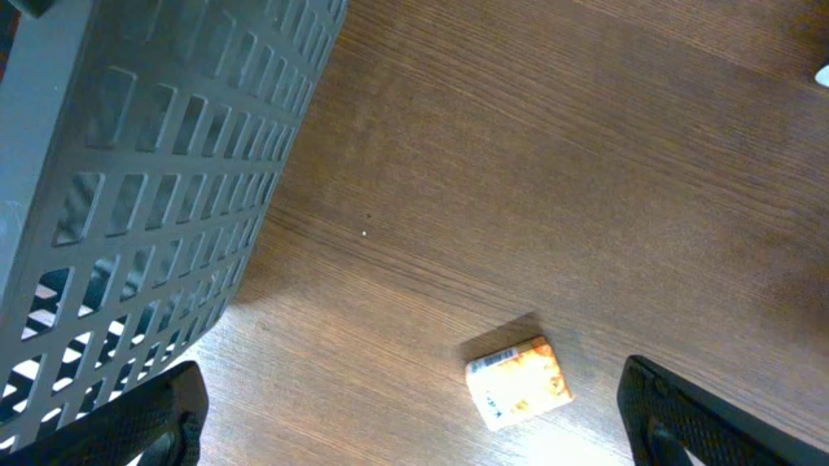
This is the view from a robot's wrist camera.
the grey slatted basket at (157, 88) from gripper fingertips (m)	0.138
